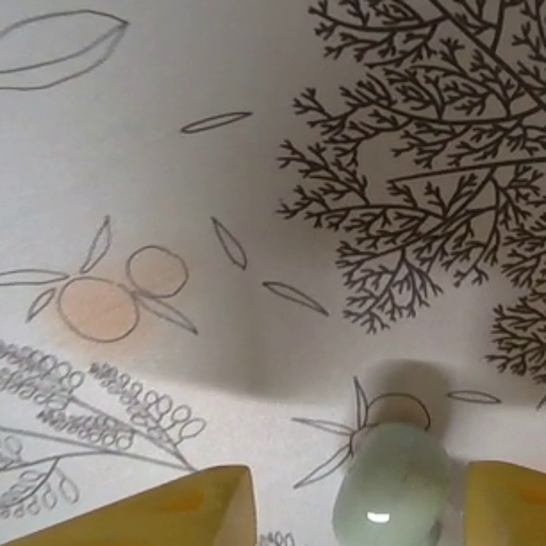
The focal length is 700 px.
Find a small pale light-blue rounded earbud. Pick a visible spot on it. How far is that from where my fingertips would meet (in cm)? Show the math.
Where the fingertips would meet: pixel (360, 495), depth ≈ 9.3 cm
Small pale light-blue rounded earbud: pixel (395, 488), depth ≈ 9.9 cm
Forward = object depth - fingertip depth = 9.9 - 9.3 = 0.6 cm
Right of the fingertips ≈ 0.5 cm
Down from the fingertips ≈ 0.1 cm
Total distance = sqrt(forward^2 + right^2 + down^2) = sqrt(0.6^2 + 0.5^2 + 0.1^2) = 0.8 cm
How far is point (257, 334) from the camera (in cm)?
10.1
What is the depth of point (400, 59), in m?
0.086
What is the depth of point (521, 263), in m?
0.096
